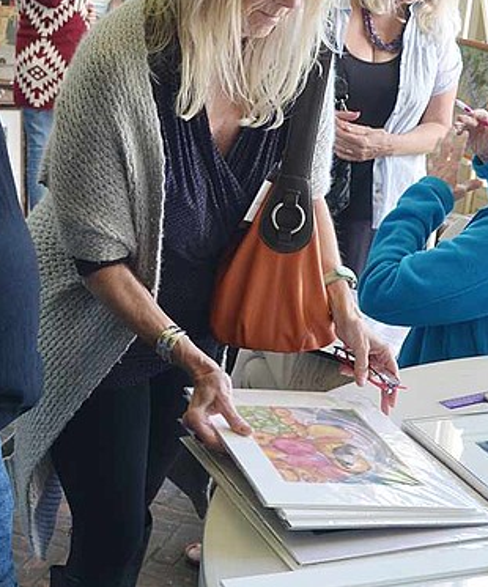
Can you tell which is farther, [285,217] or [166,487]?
[166,487]

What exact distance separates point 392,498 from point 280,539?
0.49ft

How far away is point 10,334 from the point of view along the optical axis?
1227mm

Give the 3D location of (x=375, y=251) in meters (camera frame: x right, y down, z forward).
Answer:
(0.25, -0.08, 2.14)

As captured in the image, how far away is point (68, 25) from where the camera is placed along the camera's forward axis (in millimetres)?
4103

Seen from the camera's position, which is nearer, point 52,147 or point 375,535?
point 375,535

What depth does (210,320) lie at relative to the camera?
5.83 ft

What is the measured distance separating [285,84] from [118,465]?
0.64m

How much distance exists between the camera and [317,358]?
86.2 inches

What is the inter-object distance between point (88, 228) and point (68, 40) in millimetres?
2652

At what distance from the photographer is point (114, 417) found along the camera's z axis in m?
1.73

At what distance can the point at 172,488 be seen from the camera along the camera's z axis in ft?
10.5

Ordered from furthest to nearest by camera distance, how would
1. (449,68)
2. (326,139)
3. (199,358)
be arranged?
(449,68)
(326,139)
(199,358)

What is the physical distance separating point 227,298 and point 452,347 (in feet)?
1.71

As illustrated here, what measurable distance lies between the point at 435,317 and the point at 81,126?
73 cm

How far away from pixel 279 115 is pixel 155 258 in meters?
0.30

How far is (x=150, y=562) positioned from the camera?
2.79 m

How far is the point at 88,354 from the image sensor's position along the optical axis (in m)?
1.70

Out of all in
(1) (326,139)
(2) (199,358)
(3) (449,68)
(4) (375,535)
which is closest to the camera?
(4) (375,535)

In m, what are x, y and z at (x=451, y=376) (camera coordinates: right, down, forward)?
(0.33, 0.13, 1.82)

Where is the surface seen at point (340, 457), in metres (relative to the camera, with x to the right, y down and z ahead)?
(0.12, 0.20, 1.42)

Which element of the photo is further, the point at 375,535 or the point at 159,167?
the point at 159,167

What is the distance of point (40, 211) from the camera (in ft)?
5.84
